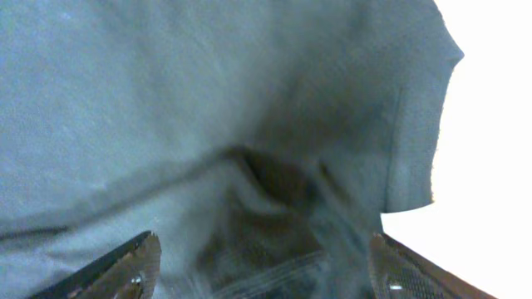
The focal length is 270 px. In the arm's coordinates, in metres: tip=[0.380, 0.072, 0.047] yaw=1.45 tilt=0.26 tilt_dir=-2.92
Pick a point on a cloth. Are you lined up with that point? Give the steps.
Cloth: pixel (148, 83)
Where the gripper would land: (272, 192)
Error right in the image ~ -0.068 m
Error up in the image ~ 0.058 m
Image right, in the arm's axes = (cos(yaw), sin(yaw)) = (cos(1.45), sin(1.45)) = (0.121, 0.993)
Image up, in the arm's axes = (-sin(yaw), cos(yaw)) = (-0.993, 0.121)
Move = error right * image right + error up * image up = -0.068 * (0.121, 0.993) + 0.058 * (-0.993, 0.121) = (-0.066, -0.061) m
Target = tip + move = (0.380, 0.072) + (-0.066, -0.061) = (0.314, 0.011) m
Length of the move = sqrt((-0.066)**2 + (-0.061)**2) = 0.090 m
Lined up (within 0.02 m)? 0.090 >= 0.02, so no
